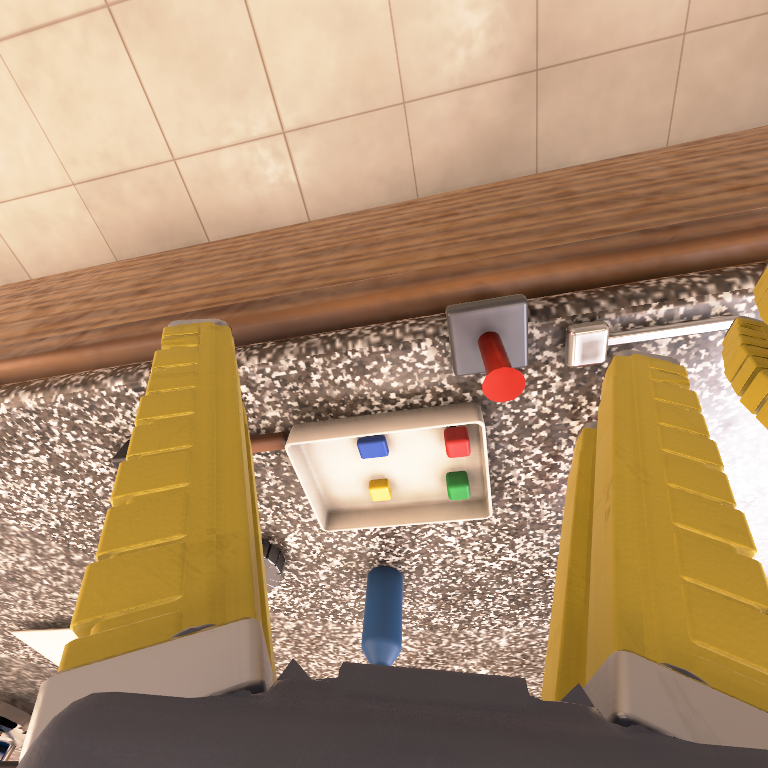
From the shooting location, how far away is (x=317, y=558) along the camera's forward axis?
20.44 inches

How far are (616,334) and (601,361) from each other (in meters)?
0.02

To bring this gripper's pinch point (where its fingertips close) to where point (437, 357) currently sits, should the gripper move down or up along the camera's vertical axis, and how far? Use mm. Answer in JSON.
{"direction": "up", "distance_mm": 23}

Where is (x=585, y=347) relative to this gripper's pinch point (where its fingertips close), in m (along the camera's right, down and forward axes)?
(0.145, -0.029, 0.169)

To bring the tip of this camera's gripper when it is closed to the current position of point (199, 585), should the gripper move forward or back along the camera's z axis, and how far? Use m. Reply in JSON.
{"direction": "back", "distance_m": 0.086}

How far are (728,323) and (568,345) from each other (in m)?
0.12

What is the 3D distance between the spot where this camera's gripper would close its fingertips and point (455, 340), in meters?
0.18

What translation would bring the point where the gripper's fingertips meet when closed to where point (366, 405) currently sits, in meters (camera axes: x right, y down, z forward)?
(-0.027, 0.019, 0.230)

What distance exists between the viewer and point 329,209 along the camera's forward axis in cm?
109.5

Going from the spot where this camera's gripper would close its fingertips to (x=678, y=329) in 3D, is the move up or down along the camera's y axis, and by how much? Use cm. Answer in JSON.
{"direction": "up", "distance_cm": 4.2}

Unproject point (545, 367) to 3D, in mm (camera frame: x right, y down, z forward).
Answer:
(136, -14, 344)

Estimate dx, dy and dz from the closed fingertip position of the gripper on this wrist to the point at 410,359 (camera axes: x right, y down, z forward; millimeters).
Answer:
(11, -22, 200)

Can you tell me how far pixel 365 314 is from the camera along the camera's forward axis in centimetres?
36.9

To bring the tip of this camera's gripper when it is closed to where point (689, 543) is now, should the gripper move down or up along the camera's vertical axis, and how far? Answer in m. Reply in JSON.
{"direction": "down", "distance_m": 0.027}

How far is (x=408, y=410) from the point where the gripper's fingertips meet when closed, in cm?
22.7

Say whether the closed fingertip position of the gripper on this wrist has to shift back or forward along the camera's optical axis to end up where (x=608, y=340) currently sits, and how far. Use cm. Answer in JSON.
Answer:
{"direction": "forward", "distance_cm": 17.1}

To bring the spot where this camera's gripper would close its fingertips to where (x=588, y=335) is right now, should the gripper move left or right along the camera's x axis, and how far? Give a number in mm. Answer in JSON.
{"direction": "right", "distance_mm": 144}

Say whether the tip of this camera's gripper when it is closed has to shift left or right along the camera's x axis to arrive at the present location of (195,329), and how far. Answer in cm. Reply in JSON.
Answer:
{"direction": "left", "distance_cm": 6.9}

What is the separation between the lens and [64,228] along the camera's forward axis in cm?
116.3
